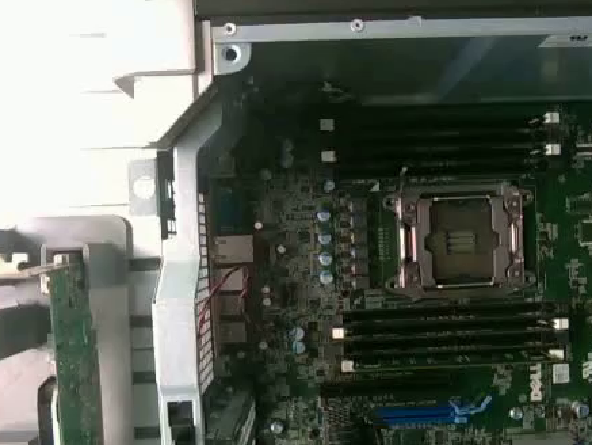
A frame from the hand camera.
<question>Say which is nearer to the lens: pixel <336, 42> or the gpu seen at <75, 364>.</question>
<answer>pixel <336, 42></answer>
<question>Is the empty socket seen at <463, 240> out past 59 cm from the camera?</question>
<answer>Nope.</answer>
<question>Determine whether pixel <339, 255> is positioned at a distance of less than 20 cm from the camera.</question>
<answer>Nope.</answer>
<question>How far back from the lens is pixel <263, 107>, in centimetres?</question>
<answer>33.9</answer>
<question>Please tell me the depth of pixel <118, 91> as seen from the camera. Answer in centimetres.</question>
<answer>38.4</answer>
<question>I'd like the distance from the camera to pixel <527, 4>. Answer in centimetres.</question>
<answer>21.1</answer>
